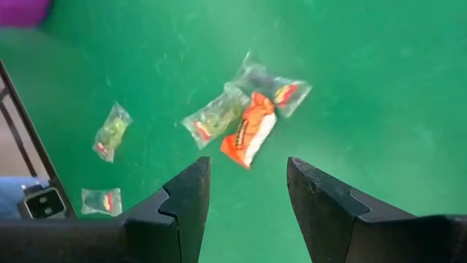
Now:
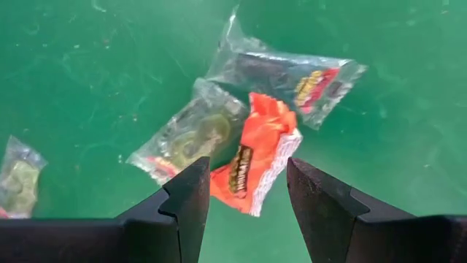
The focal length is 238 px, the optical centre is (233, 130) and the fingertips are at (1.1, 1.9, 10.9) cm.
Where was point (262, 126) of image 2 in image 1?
[255, 110]
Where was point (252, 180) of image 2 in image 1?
[246, 139]
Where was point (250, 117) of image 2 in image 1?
[251, 106]
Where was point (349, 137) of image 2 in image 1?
[306, 123]
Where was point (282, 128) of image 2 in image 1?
[265, 112]
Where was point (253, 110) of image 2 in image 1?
[253, 102]
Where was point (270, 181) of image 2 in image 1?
[258, 144]
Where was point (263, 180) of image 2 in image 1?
[252, 141]
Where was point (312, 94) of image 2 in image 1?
[284, 97]
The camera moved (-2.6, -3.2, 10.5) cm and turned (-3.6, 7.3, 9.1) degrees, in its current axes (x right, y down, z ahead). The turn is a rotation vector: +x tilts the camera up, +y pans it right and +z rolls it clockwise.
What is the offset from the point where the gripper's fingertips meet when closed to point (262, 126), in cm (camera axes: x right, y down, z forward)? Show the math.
In image 1: (255, 110)
Lens distortion: small
Without the rotation = (255, 110) rotated by (3.6, -7.3, -9.1) degrees = (220, 94)
Shift in x = 220 - 262 = -42 px
Pixels from centre = 220 - 233 = -13 px
Depth = (focal length * move right - pixels from centre * move ahead) / shift = (238 * (-2.6) - (-13) * 10.5) / (-42) = (-618.8 - (-136.5)) / (-42) = -482.3 / (-42) = 11.5 cm
Right of the camera = (x - centre x) * depth / focal length = (262 - 233) * 11.5 / 238 = 1.4 cm
Down from the camera = (y - centre y) * depth / focal length = (126 - 130) * 11.5 / 238 = -0.2 cm
Offset = (right, down, depth) - fingertips = (1.4, -0.2, 11.5) - (1.1, 1.9, 10.9) = (0.3, -2.1, 0.6) cm
Between the fingers? maybe
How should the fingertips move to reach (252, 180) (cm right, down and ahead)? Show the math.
In image 1: (246, 139)
Lens distortion: small
Without the rotation = (246, 139) rotated by (3.6, -7.3, -9.1) degrees = (216, 124)
Shift in y = 124 - 180 = -56 px
Pixels from centre = 124 - 130 = -6 px
Depth = (focal length * move down - pixels from centre * move ahead) / shift = (238 * (-3.2) - (-6) * 10.5) / (-56) = (-761.6 - (-63)) / (-56) = -698.6 / (-56) = 12.5 cm
Right of the camera = (x - centre x) * depth / focal length = (252 - 233) * 12.5 / 238 = 1.0 cm
Down from the camera = (y - centre y) * depth / focal length = (180 - 130) * 12.5 / 238 = 2.6 cm
Offset = (right, down, depth) - fingertips = (1.0, 2.6, 12.5) - (1.1, 1.9, 10.9) = (-0.1, 0.7, 1.6) cm
Between the fingers? maybe
